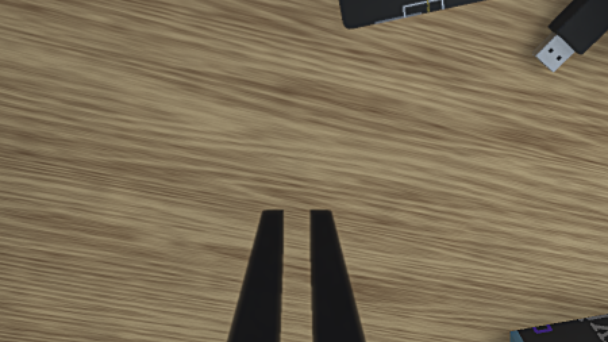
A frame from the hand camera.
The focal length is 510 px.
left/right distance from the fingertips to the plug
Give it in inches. Right: 4.6 inches
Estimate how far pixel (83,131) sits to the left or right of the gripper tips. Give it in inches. Left: 3.7 inches
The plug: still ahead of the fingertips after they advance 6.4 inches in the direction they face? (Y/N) N
